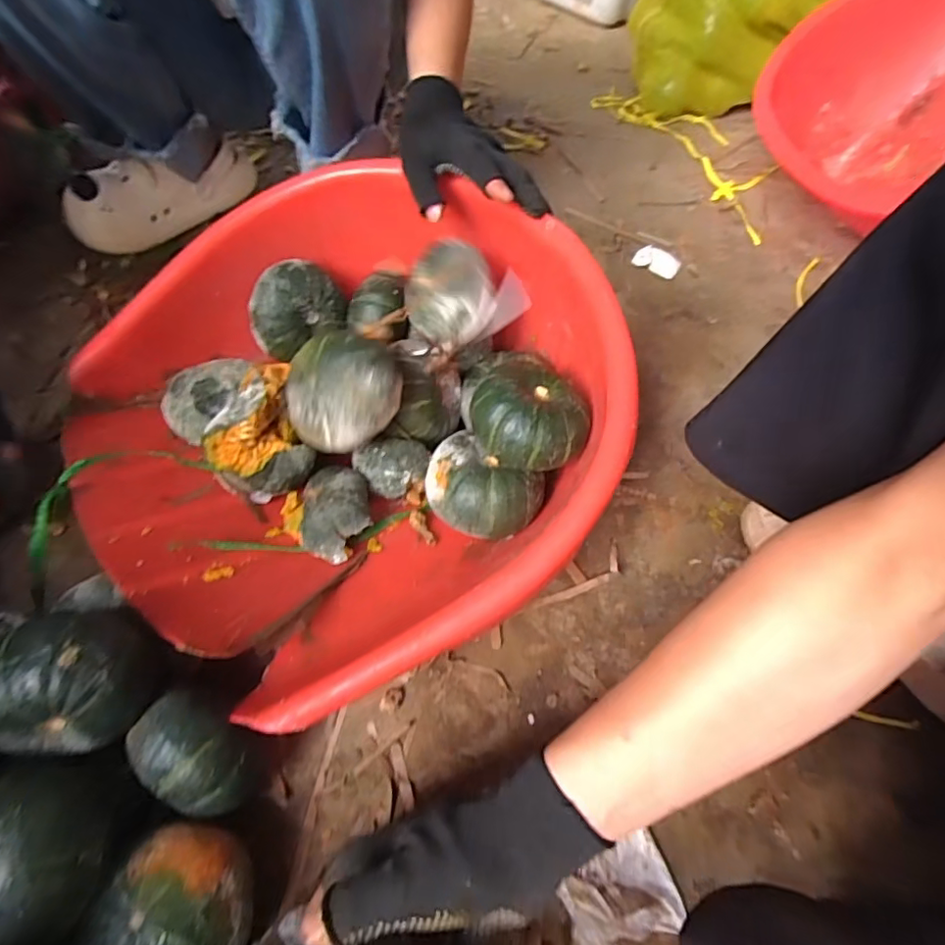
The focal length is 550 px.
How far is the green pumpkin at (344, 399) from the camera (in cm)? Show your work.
Endpoints: (345, 328), (345, 453)
Real size ≈ 10.8 cm
Apparent size = 453 - 328 = 125 px
Depth = focal length · real size / apparent size = 550 · 10.8 / 125 = 47.5 cm
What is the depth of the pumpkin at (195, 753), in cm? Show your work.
Endpoints: (146, 710), (243, 805)
Real size ≈ 9.2 cm
Apparent size = √((243 - 146)² + (805 - 710)²) = 136 px
Depth = focal length · real size / apparent size = 550 · 9.2 / 136 = 37.2 cm
